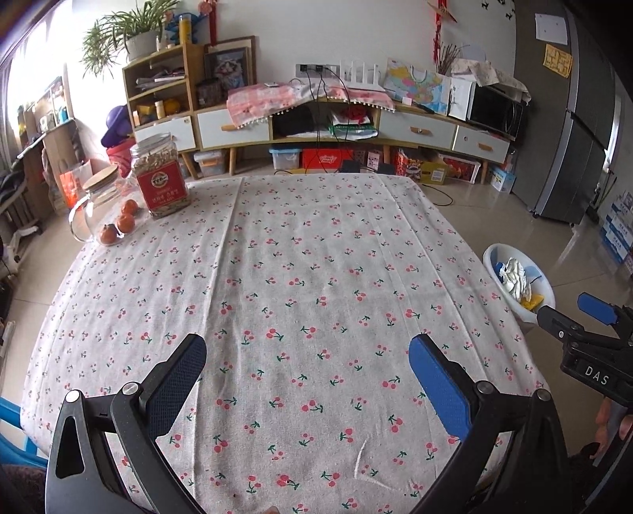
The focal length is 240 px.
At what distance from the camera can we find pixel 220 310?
10.39 inches

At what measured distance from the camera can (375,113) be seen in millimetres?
1042

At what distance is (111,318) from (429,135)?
1.49 meters

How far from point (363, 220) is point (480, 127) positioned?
1362 mm

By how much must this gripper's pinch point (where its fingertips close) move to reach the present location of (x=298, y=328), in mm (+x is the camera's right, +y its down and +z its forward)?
(-11, 31, 122)

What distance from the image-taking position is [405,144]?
1.13m

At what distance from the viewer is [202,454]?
0.492 ft

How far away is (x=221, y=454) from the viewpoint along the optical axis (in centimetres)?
15.4

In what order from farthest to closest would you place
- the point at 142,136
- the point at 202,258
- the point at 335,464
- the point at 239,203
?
the point at 142,136 > the point at 239,203 > the point at 202,258 > the point at 335,464

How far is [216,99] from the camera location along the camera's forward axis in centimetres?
99.7

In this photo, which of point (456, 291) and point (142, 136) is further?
point (142, 136)

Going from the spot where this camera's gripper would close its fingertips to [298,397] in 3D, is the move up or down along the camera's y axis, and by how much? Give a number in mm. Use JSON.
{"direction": "down", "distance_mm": 84}

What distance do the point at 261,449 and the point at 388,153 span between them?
4.625 ft

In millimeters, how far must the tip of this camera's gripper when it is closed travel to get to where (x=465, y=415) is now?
92

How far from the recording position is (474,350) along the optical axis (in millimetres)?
221

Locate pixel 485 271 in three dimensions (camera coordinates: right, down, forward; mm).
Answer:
(285, 7, 317)

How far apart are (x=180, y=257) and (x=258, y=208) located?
0.16m

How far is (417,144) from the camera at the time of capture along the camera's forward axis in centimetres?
112.9

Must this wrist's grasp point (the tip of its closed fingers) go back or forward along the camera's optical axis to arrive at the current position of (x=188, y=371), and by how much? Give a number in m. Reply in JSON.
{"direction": "back", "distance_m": 0.047}

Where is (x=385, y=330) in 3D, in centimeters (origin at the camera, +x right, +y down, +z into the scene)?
(8.3, 6.9, 24.9)

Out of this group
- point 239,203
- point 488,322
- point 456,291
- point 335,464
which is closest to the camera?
point 335,464

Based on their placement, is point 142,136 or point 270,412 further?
point 142,136

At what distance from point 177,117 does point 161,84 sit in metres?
0.22

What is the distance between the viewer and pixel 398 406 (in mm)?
189

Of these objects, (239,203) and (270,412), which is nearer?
(270,412)

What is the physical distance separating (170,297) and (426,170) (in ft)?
4.46

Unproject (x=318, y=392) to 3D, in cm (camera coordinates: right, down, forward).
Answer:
(0.8, 11.6, 20.3)
